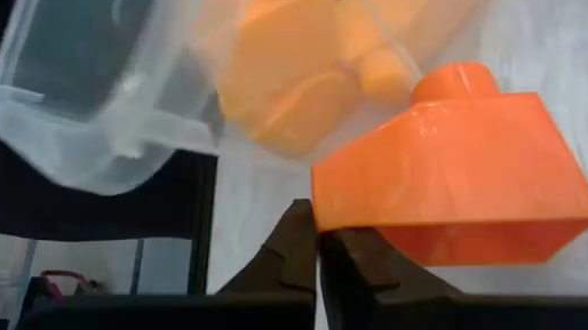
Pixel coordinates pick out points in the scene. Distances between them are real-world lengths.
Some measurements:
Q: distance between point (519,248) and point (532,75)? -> 8.9 cm.
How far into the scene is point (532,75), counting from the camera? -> 15.6 cm.
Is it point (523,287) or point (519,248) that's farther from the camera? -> Point (523,287).
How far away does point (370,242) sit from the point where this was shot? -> 7.5 cm.
